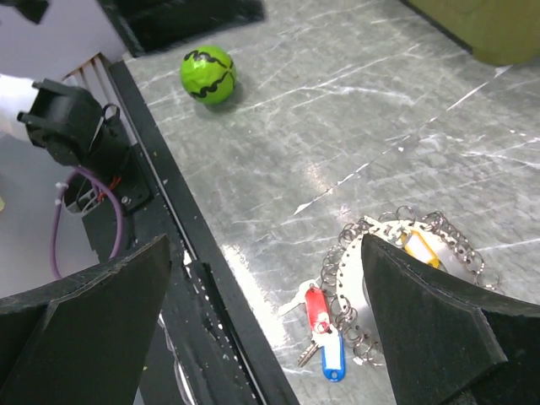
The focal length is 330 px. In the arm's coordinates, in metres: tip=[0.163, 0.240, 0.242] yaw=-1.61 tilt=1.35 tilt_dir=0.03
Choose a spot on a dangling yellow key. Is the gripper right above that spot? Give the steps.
Dangling yellow key: at (415, 246)
Going straight down, the gripper lands at: (337, 312)
Error right in the picture ≈ 0.088 m
Error up in the picture ≈ 0.062 m
Picture right, in the arm's axes = (cos(yaw), sin(yaw)) = (cos(-1.61), sin(-1.61)) = (-0.039, -0.999)
Picture up, in the arm's axes = (-sin(yaw), cos(yaw)) = (0.999, -0.039)
Move = error right × picture right + error up × picture up = 0.088 × (-0.039, -0.999) + 0.062 × (0.999, -0.039) = (0.059, -0.090) m
Target = tip + move = (0.163, 0.240) + (0.059, -0.090) = (0.222, 0.150) m
Length of the move = √(0.059² + (-0.090)²) = 0.108 m
Lined up (within 0.02 m)? 0.108 ≥ 0.02, so no
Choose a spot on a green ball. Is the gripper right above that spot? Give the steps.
Green ball: at (207, 69)
Going straight down, the gripper lands at: (337, 312)
Error right in the picture ≈ -0.144 m
Error up in the picture ≈ 0.317 m
Picture right, in the arm's axes = (cos(yaw), sin(yaw)) = (cos(-1.61), sin(-1.61)) = (-0.039, -0.999)
Picture up, in the arm's axes = (-sin(yaw), cos(yaw)) = (0.999, -0.039)
Move = error right × picture right + error up × picture up = -0.144 × (-0.039, -0.999) + 0.317 × (0.999, -0.039) = (0.322, 0.131) m
Target = tip + move = (0.163, 0.240) + (0.322, 0.131) = (0.485, 0.371) m
Length of the move = √(0.322² + 0.131²) = 0.348 m
Lined up (within 0.02 m)? 0.348 ≥ 0.02, so no
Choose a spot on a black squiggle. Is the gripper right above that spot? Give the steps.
Black squiggle: at (197, 55)
Going straight down, the gripper lands at: (337, 312)
Error right in the picture ≈ -0.154 m
Error up in the picture ≈ 0.337 m
Picture right, in the arm's axes = (cos(yaw), sin(yaw)) = (cos(-1.61), sin(-1.61)) = (-0.039, -0.999)
Picture up, in the arm's axes = (-sin(yaw), cos(yaw)) = (0.999, -0.039)
Move = error right × picture right + error up × picture up = -0.154 × (-0.039, -0.999) + 0.337 × (0.999, -0.039) = (0.343, 0.141) m
Target = tip + move = (0.163, 0.240) + (0.343, 0.141) = (0.506, 0.381) m
Length of the move = √(0.343² + 0.141²) = 0.371 m
Lined up (within 0.02 m)? 0.371 ≥ 0.02, so no
